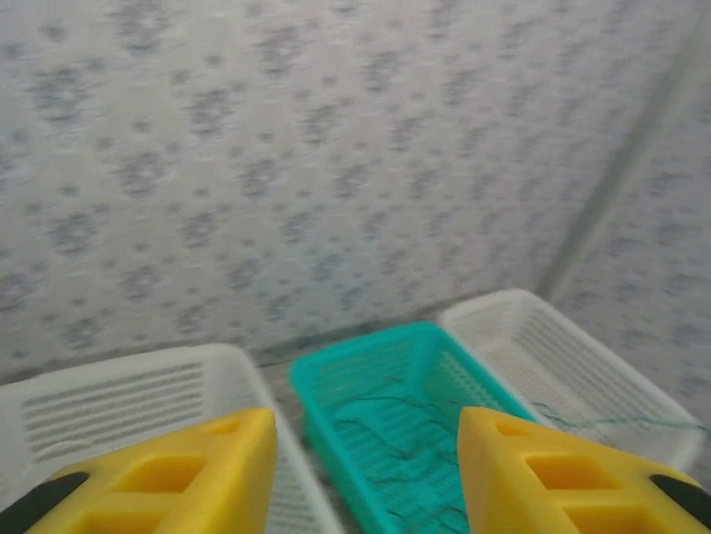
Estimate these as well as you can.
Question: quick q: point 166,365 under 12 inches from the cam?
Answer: no

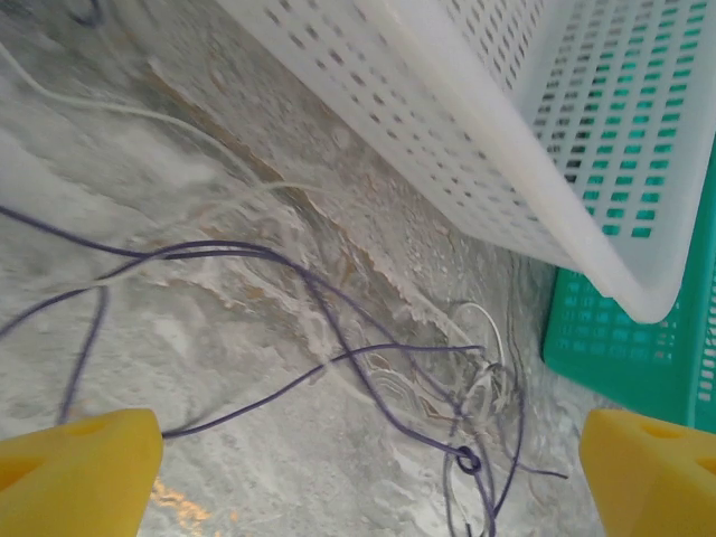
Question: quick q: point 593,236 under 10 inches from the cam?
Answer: yes

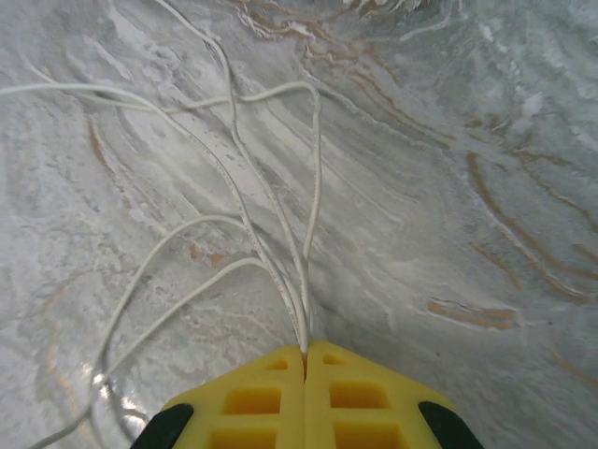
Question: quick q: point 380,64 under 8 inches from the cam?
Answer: yes

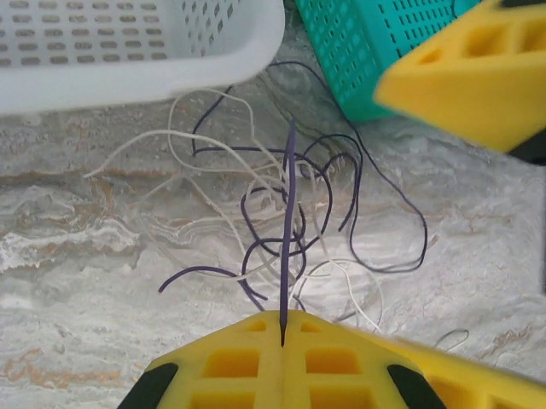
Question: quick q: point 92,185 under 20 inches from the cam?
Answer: yes

